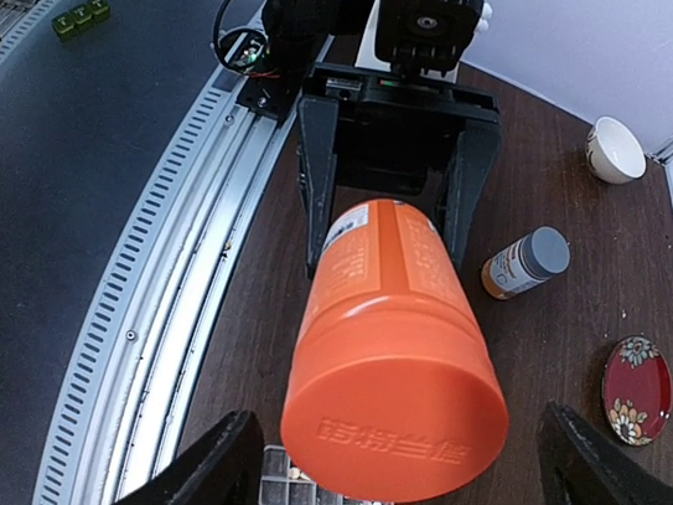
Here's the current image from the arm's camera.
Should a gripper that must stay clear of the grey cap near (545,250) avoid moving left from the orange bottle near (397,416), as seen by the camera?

No.

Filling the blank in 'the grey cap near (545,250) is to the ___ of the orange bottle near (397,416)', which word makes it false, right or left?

Left.

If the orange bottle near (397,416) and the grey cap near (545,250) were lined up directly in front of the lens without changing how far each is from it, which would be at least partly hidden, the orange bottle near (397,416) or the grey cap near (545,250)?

The grey cap.

